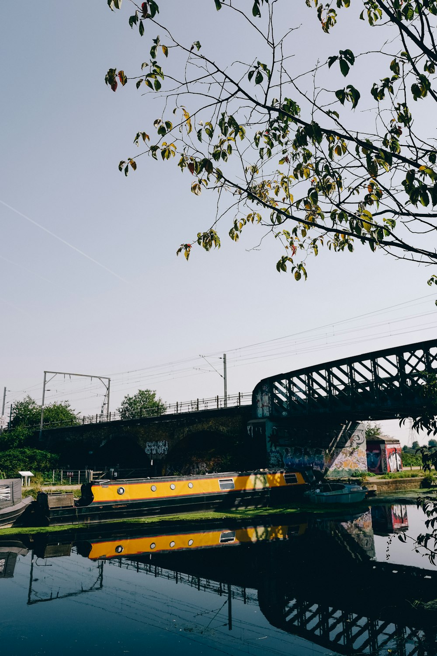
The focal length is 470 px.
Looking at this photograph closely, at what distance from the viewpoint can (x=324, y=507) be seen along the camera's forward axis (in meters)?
24.7

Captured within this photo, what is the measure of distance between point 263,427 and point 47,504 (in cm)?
1527

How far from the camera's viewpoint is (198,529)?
20.6 m

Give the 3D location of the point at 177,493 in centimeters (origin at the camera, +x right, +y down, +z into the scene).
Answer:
(-206, 835, 2389)

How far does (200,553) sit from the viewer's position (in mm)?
15477

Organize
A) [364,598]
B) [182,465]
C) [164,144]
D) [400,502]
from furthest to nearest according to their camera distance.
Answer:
[182,465] > [400,502] > [364,598] > [164,144]

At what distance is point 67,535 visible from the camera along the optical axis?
19.6 meters

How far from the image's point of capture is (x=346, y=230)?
5.57 meters

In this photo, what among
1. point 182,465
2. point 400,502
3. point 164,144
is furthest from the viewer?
point 182,465

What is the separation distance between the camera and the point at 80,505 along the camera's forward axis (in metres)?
21.6

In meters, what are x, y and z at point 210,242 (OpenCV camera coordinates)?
(-0.10, -1.04, 5.79)

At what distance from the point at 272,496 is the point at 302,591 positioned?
1591 centimetres

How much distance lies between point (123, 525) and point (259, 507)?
7.98 m

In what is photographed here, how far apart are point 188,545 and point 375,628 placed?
31.6ft

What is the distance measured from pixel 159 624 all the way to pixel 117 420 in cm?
3609

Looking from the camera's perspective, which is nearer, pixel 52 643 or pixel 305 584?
pixel 52 643

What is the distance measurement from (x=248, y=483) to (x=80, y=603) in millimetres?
16119

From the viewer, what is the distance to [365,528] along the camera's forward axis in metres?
19.8

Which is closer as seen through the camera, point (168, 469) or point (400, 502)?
point (400, 502)

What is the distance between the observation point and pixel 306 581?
1171cm

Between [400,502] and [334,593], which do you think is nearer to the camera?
[334,593]

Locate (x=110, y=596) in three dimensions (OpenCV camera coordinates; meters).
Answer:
(-2.54, 6.31, 11.15)

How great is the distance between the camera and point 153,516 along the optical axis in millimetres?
22688
